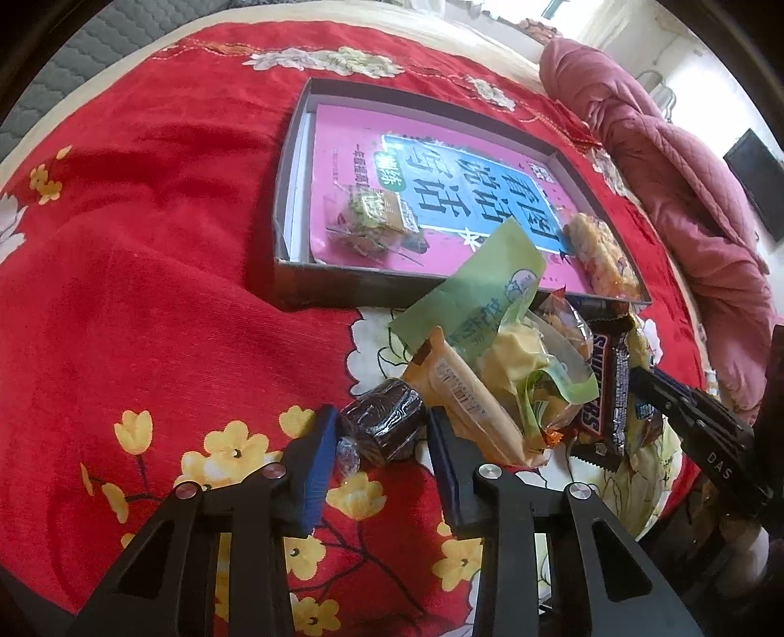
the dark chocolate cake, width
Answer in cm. The real width of the dark chocolate cake is roughly 3.2 centimeters.
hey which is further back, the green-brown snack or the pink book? Looking at the green-brown snack and the pink book, the one further back is the pink book.
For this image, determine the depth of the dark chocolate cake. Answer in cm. The camera's distance to the dark chocolate cake comes out to 10.7 centimeters.
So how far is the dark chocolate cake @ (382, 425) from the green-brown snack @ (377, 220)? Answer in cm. Measured point to point, the dark chocolate cake and the green-brown snack are 9.0 centimeters apart.
